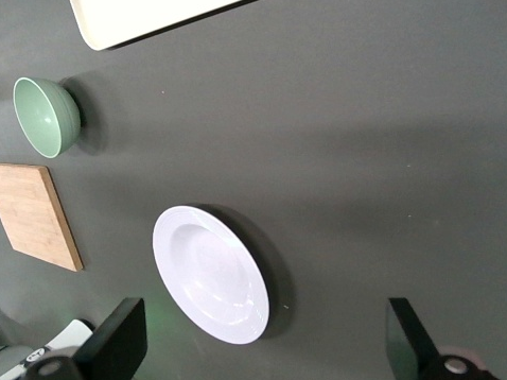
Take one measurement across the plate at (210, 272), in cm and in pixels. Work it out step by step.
Real span ~ 21.9 cm
Edges: (167, 209), (254, 340)
Span in the image = sqrt((254 - 167)**2 + (340 - 209)**2) = 157 px
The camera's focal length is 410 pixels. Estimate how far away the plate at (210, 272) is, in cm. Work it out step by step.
Distance from the camera = focal length * real span / span in the image = 410 * 21.9 / 157 = 57.2 cm
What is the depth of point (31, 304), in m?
1.200
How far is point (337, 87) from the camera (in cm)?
40.4
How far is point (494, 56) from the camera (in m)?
0.319
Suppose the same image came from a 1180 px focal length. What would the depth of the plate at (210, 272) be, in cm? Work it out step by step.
Distance from the camera = focal length * real span / span in the image = 1180 * 21.9 / 157 = 164.6 cm
